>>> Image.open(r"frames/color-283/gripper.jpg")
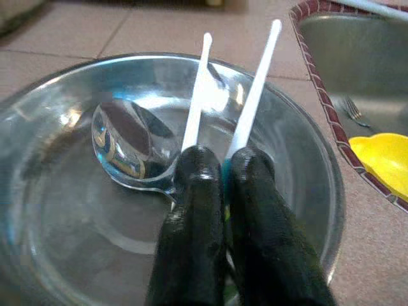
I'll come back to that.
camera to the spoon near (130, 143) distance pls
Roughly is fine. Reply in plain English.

About 145 mm from the camera.

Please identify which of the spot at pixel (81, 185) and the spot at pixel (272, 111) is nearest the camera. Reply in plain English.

The spot at pixel (81, 185) is closest.

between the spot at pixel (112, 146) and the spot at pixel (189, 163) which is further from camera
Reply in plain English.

The spot at pixel (112, 146) sits farther back.

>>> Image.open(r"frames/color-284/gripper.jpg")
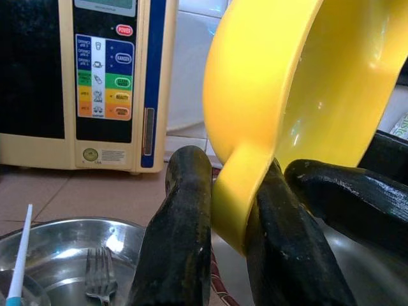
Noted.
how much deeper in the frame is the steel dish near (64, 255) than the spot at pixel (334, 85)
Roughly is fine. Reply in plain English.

Roughly 50 mm.

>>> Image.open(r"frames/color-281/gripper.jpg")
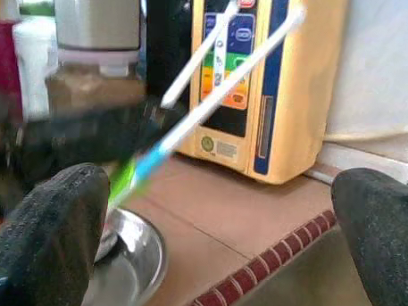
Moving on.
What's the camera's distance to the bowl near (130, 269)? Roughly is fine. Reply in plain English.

Around 272 mm.

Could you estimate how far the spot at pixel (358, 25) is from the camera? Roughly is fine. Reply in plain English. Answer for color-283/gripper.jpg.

339 mm.

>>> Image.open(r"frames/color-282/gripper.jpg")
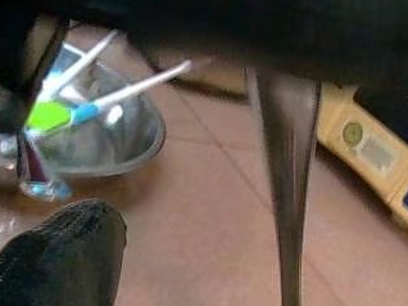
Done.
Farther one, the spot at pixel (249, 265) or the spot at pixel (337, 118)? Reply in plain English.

The spot at pixel (337, 118) sits farther back.

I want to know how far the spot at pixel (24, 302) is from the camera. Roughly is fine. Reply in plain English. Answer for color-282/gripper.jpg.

Looks like 64 mm.

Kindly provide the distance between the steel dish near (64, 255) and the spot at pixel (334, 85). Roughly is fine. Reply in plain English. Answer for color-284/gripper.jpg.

248 mm

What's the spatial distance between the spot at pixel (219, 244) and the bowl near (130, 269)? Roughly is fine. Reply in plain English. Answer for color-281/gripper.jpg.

approx 85 mm

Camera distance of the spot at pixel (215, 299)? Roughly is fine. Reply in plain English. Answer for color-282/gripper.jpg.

I'd say 249 mm.

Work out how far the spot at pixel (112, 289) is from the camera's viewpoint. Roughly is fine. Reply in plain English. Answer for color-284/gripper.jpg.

Roughly 202 mm.

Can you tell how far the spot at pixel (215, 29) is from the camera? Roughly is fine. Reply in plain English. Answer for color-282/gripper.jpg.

Approximately 62 mm.

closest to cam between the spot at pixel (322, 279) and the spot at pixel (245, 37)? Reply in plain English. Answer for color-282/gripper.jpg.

Closer: the spot at pixel (245, 37)

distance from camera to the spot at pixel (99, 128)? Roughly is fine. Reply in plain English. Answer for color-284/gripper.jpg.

The depth is 330 mm.

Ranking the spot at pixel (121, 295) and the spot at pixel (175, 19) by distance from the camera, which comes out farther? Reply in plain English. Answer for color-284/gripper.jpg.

The spot at pixel (175, 19) lies farther out.

